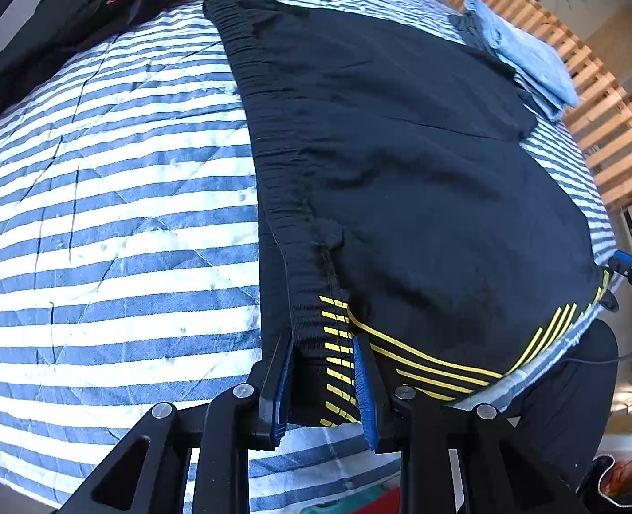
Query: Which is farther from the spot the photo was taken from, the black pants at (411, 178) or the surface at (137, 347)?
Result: black pants at (411, 178)
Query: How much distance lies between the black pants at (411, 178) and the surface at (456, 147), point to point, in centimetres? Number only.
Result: 7.2
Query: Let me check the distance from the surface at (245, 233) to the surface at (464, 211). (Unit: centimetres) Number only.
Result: 15.4
